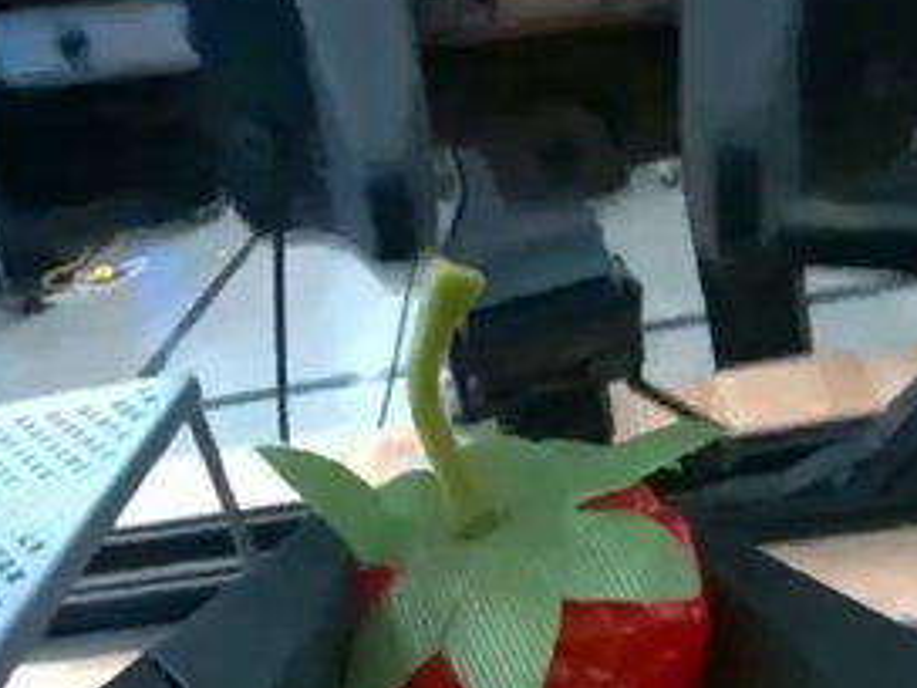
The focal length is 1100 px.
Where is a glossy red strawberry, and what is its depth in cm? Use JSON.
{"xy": [547, 645], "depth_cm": 8.7}
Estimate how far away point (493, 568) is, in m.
0.092
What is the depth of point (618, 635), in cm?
8.8
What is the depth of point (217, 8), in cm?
14.6
